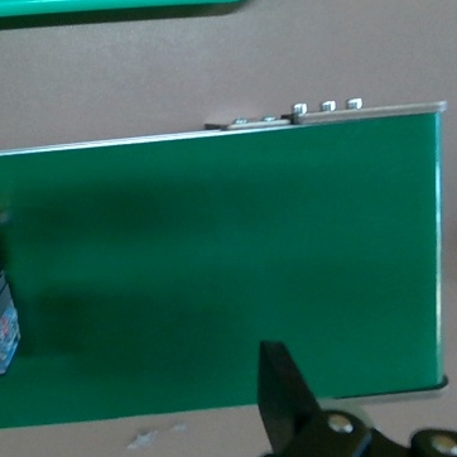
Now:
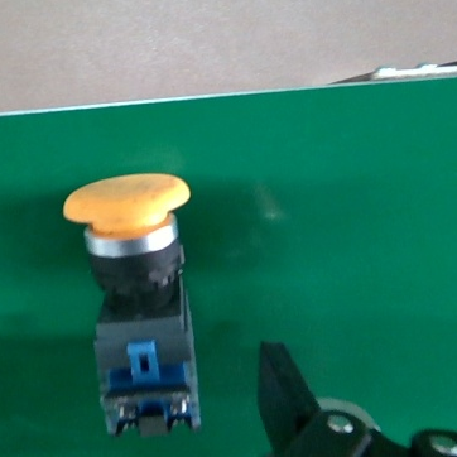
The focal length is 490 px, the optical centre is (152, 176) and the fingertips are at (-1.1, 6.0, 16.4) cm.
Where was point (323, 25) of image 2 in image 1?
[215, 75]
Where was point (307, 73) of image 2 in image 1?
[204, 111]
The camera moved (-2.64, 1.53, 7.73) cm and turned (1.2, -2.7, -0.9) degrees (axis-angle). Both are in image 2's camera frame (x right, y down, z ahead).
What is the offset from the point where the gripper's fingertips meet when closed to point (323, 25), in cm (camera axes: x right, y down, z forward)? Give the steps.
In image 1: (215, 75)
Lens distortion: small
With the camera's turn undone = (215, 75) rotated by (-1.2, 2.7, 0.9) degrees = (240, 86)
Parallax in x = 240 - 323 = -83 px
Pixels from centre = 240 - 152 = 88 px
Depth = (focal length * move right - pixels from centre * move ahead) / parallax = (490 * (-2.64) - 88 * 7.73) / (-83) = (-1293.6 - 680.24) / (-83) = -1973.84 / (-83) = 23.8 cm
Right of the camera = (x - centre x) * depth / focal length = (323 - 152) * 23.8 / 490 = 8.3 cm
Down from the camera = (y - centre y) * depth / focal length = (25 - 176) * 23.8 / 490 = -7.3 cm
From the fingertips = (right, down, depth) - fingertips = (8.3, -7.3, 23.8) - (-1.1, 6.0, 16.4) = (9.4, -13.3, 7.4) cm
Between the fingers? no
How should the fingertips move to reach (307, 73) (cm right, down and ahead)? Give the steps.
In image 1: (204, 111)
Lens distortion: small
With the camera's turn undone = (204, 111) rotated by (-1.2, 2.7, 0.9) degrees = (228, 122)
Parallax in x = 228 - 307 = -79 px
Pixels from centre = 228 - 152 = 76 px
Depth = (focal length * move right - pixels from centre * move ahead) / parallax = (490 * (-2.64) - 76 * 7.73) / (-79) = (-1293.6 - 587.48) / (-79) = -1881.08 / (-79) = 23.8 cm
Right of the camera = (x - centre x) * depth / focal length = (307 - 152) * 23.8 / 490 = 7.5 cm
Down from the camera = (y - centre y) * depth / focal length = (73 - 176) * 23.8 / 490 = -5.0 cm
From the fingertips = (right, down, depth) - fingertips = (7.5, -5.0, 23.8) - (-1.1, 6.0, 16.4) = (8.6, -11.0, 7.4) cm
Between the fingers? no
